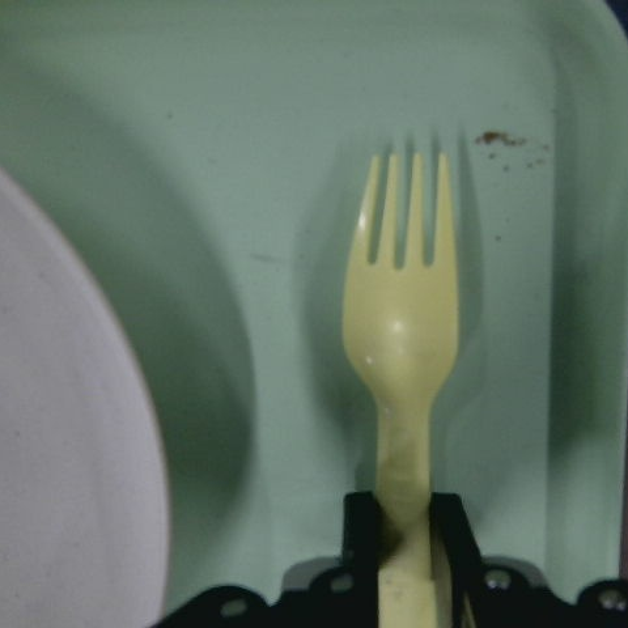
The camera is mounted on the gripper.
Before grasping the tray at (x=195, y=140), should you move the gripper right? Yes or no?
no
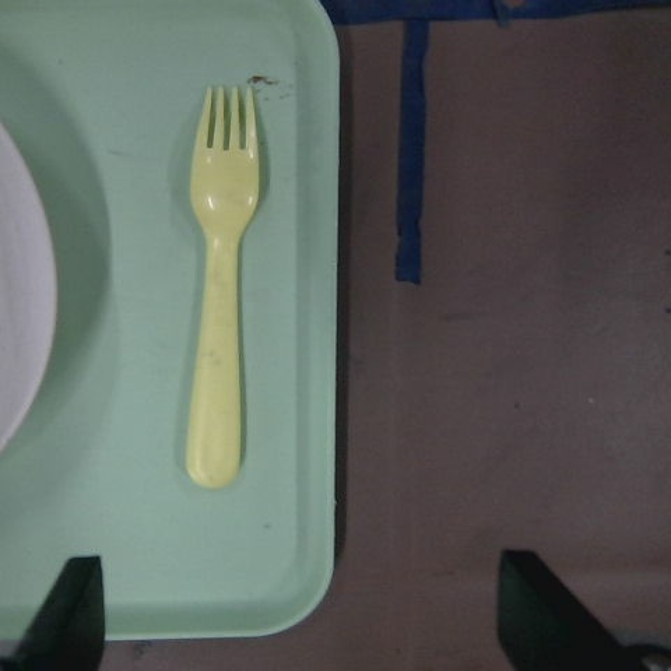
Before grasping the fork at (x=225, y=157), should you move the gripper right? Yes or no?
no
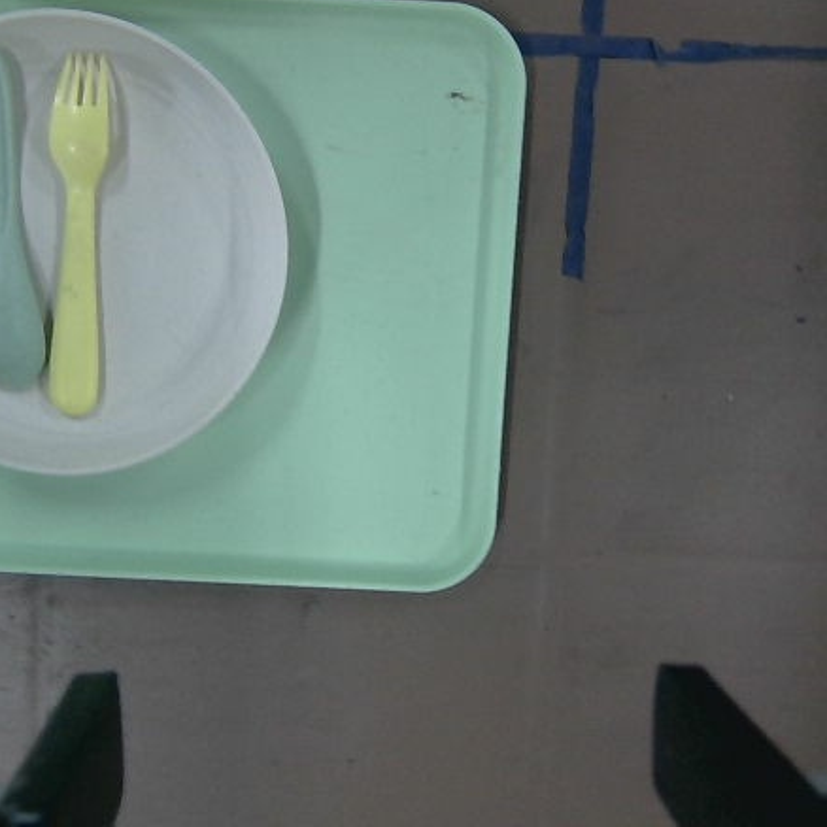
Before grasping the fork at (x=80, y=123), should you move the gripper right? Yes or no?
no
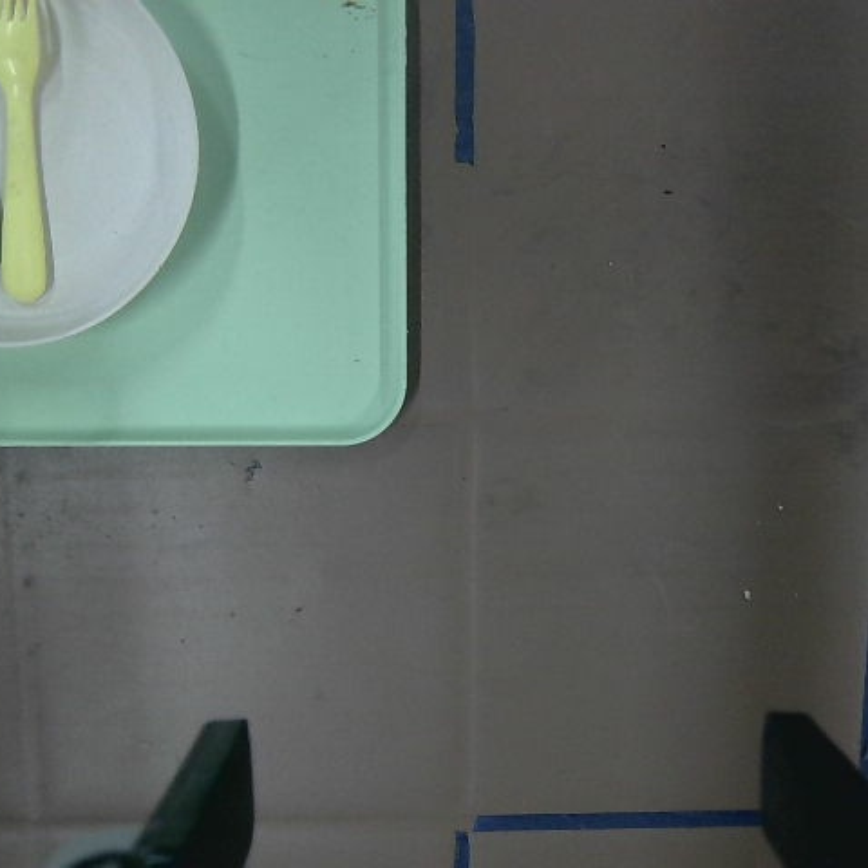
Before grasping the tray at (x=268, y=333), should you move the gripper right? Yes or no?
no
